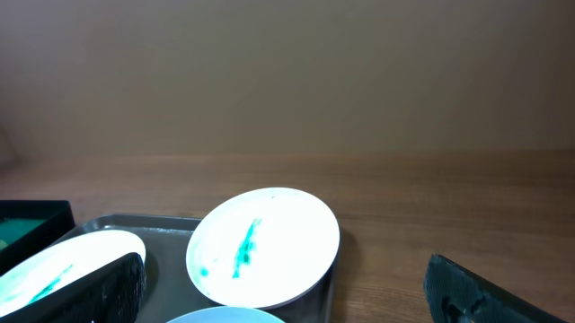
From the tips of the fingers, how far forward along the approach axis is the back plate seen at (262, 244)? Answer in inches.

9 in.

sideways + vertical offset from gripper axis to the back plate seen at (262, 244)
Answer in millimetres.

Left: 29 mm, down: 177 mm.

